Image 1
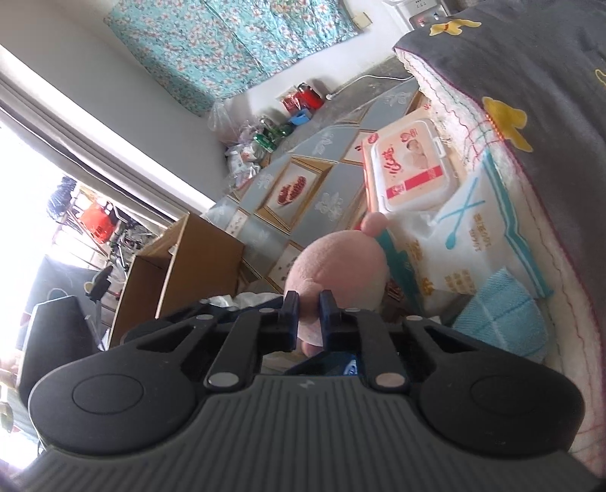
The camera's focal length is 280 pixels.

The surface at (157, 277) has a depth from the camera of 59.8 centimeters.
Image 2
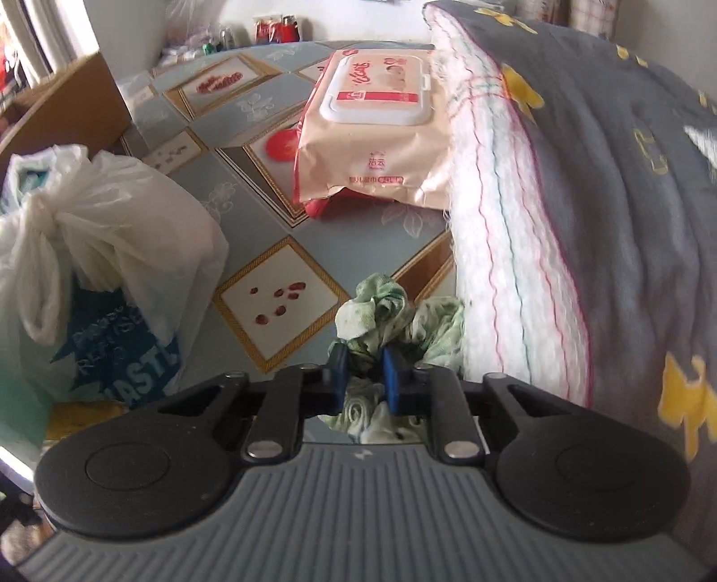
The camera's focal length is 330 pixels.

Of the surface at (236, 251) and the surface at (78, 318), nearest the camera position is the surface at (78, 318).
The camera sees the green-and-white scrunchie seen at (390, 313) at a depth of 13.4 centimeters.
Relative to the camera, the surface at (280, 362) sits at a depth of 18.1 centimeters.
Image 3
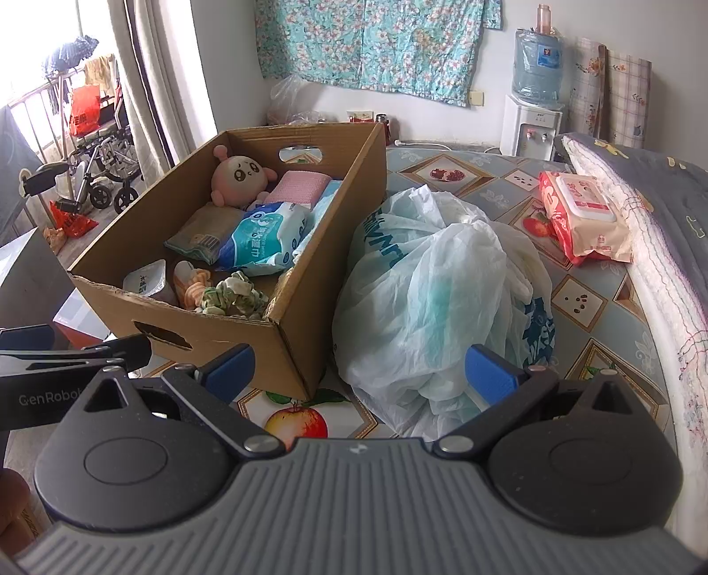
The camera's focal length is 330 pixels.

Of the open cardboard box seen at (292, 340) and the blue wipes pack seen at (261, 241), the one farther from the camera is the blue wipes pack.
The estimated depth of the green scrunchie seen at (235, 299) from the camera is 31.5 centimeters.
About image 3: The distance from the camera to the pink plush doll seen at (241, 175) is 49.5 centimeters.
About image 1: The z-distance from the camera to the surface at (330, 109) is 158.1 centimeters.
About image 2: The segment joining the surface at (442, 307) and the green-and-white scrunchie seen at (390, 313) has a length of 2.9 centimeters.
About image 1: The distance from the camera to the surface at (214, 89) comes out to 163.8 centimeters.
